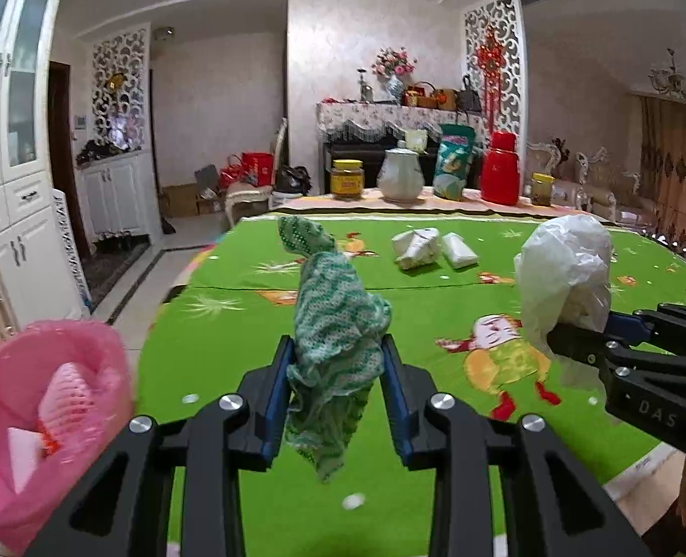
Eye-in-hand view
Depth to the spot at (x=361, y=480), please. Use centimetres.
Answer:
Approx. 16.5 cm
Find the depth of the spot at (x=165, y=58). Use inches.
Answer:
Approx. 107.3 in
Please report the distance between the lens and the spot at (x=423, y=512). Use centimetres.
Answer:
Approx. 14.0 cm
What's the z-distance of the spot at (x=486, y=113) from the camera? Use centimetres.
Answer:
Approx. 236.9 cm
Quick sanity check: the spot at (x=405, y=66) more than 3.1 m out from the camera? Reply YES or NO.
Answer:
NO
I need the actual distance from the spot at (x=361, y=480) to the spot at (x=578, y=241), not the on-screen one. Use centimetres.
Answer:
Approx. 18.9 cm
